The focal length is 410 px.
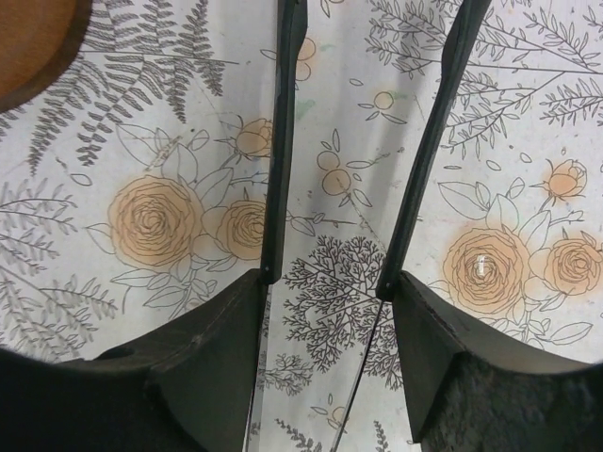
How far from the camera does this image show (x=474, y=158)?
0.178 m

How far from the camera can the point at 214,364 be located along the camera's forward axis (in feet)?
0.283

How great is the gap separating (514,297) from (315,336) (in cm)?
9.1

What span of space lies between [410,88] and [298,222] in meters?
0.078

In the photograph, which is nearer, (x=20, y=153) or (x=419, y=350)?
(x=419, y=350)

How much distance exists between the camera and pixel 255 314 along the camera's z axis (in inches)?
5.12

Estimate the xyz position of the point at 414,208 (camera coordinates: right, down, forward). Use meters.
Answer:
(0.044, -0.007, 0.158)

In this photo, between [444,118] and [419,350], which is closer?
[419,350]

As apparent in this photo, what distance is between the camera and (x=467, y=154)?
0.178m

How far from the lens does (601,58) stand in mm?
178

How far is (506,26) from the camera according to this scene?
0.179 metres

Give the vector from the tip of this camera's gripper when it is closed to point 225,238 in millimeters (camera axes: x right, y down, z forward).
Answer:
(-43, -15, 30)

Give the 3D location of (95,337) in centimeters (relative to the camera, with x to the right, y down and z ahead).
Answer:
(-8.7, 4.8, 17.9)

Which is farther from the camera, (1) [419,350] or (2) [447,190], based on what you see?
(2) [447,190]

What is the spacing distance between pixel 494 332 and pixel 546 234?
0.116m

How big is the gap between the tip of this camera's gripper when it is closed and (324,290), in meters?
0.030

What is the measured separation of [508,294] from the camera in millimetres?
176

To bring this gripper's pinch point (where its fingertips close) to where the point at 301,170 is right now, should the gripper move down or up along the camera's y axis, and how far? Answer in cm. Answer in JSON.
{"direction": "up", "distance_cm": 4.4}

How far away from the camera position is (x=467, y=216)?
0.177 m

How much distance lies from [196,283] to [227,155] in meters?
0.057

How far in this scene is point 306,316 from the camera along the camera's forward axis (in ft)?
0.582

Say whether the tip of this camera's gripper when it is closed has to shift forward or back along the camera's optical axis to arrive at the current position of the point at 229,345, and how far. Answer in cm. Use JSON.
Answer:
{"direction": "back", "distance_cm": 5.0}

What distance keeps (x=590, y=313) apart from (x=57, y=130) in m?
0.249

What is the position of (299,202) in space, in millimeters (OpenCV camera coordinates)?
(-1, -10, 179)

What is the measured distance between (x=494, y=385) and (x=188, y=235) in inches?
5.78
